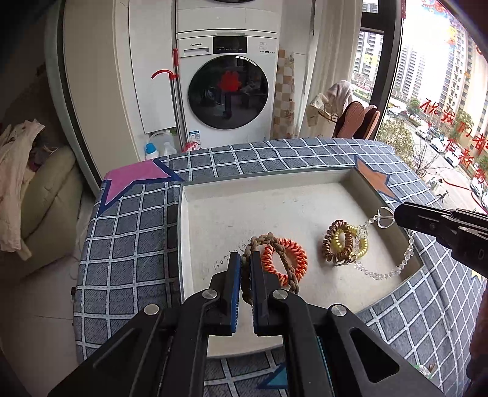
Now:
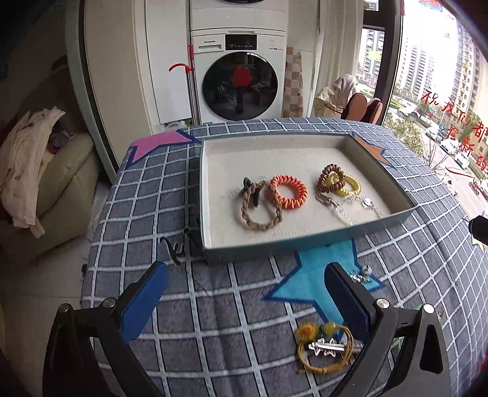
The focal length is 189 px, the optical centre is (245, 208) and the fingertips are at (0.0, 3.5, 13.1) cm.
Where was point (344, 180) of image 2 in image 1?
[352, 240]
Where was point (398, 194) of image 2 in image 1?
[407, 249]
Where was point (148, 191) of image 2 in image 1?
[123, 252]
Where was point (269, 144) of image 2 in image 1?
[263, 184]
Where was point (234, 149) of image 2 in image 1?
[220, 193]
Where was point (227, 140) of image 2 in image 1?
[212, 184]
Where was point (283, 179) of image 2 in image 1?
[280, 243]
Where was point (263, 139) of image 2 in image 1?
[256, 180]
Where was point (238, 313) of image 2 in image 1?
out of view
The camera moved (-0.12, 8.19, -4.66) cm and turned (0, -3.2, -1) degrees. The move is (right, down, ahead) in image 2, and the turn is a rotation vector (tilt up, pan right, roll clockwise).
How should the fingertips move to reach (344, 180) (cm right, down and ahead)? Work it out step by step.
Same point in image 1: (352, 240)
Lens distortion: too large to triangulate
Depth by eye ≈ 25.3 cm
Right of the camera ≈ 14.8 cm
Down from the camera ≈ -4.2 cm
From the fingertips = (right, down, depth) − fingertips = (14.8, -4.2, 25.3) − (0.0, 3.5, 13.1) = (14.8, -7.7, 12.2) cm
Is that point where the fingertips would close? no
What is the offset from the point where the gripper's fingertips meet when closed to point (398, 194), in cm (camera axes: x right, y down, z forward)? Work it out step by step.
Same point in image 1: (407, 249)
Lens distortion: too large to triangulate
Depth by eye ≈ 22.5 cm
Right of the camera ≈ 24.0 cm
Down from the camera ≈ -2.3 cm
From the fingertips = (right, down, depth) − fingertips = (24.0, -2.3, 22.5) − (0.0, 3.5, 13.1) = (24.0, -5.8, 9.4) cm
Is that point where the fingertips would close? no
